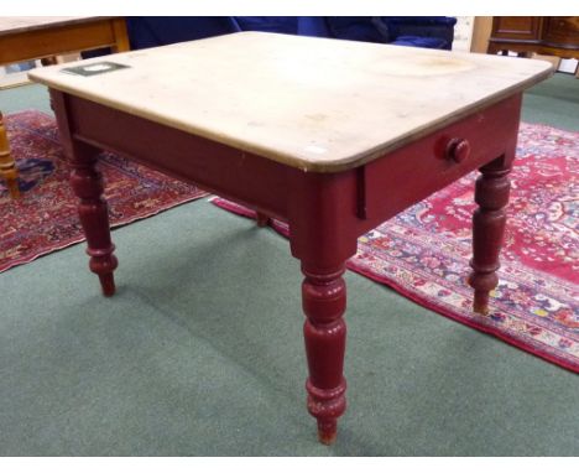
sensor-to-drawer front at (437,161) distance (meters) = 2.70
